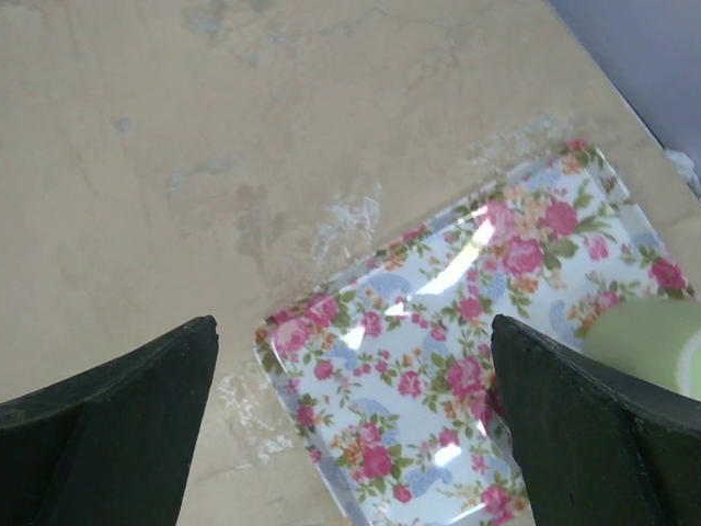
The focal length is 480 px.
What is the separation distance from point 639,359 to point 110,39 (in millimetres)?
472

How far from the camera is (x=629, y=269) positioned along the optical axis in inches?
13.46

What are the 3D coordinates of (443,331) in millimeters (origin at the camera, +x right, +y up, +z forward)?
(70, -51, 356)

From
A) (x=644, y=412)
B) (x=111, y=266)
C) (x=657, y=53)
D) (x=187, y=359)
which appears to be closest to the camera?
(x=644, y=412)

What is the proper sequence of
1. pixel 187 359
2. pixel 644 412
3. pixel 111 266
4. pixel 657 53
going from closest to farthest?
pixel 644 412 < pixel 187 359 < pixel 657 53 < pixel 111 266

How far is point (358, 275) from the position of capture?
0.365 metres

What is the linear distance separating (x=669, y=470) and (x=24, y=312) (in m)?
0.472

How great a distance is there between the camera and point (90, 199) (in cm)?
40.6

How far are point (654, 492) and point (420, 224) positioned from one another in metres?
0.304

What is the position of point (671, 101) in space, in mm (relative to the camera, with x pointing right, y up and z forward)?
(241, 121, 352)

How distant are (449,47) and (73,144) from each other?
0.326 m

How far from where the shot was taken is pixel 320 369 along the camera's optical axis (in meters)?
0.367

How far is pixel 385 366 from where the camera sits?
36.0 cm

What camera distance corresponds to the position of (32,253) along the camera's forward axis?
0.409 metres

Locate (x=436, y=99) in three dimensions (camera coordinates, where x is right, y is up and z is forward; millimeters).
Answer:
(67, 128, 372)

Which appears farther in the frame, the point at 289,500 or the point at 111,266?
the point at 111,266

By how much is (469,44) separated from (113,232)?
32.8cm

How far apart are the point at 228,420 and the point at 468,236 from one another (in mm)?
237

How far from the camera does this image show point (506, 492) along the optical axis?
0.343 meters

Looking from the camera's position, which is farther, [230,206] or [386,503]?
[230,206]

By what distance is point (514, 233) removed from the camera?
1.164 feet

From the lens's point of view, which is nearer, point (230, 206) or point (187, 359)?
point (187, 359)

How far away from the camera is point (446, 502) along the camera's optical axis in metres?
0.348
